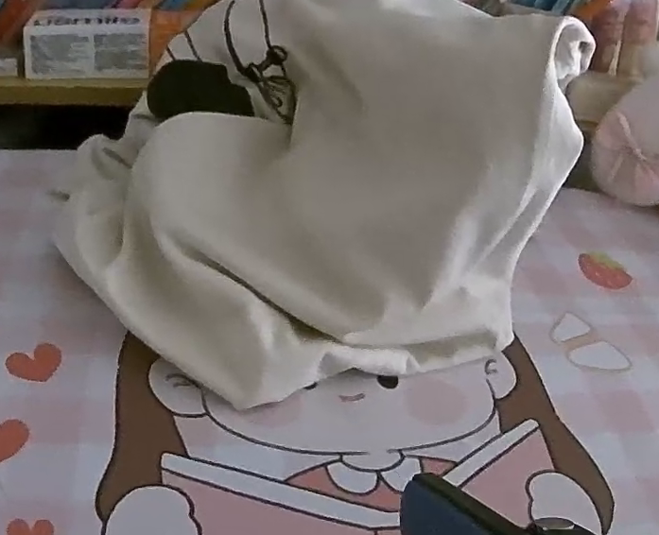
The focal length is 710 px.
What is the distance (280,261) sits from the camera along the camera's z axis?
0.973 feet

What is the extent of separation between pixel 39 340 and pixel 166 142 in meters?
0.11

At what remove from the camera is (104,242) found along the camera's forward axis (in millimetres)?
303

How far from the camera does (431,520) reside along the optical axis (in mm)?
125

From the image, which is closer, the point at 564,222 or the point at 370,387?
the point at 370,387

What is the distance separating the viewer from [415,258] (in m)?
0.28

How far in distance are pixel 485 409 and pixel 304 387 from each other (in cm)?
8.0

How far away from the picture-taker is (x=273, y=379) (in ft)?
0.91

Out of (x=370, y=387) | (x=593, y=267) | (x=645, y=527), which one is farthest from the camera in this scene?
(x=593, y=267)

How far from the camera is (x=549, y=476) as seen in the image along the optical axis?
27.5 cm

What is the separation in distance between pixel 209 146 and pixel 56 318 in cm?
10.8

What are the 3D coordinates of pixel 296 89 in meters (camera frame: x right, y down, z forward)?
(-0.015, -0.094, 0.367)

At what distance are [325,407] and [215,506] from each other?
0.224 ft

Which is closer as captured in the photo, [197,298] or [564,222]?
[197,298]

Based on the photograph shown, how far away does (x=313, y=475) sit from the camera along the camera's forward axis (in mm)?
257

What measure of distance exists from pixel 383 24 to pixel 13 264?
0.22 metres

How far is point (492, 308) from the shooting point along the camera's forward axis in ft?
1.09

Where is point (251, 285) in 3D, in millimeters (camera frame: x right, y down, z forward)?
(-32, 8, 291)

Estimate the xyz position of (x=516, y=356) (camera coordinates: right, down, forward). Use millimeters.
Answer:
(92, 42, 337)

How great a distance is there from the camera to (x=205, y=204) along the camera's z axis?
30.8 cm

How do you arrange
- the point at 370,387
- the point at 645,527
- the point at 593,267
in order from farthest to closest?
the point at 593,267 > the point at 370,387 > the point at 645,527

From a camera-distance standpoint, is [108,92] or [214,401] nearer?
[214,401]

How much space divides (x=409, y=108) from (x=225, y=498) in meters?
0.17
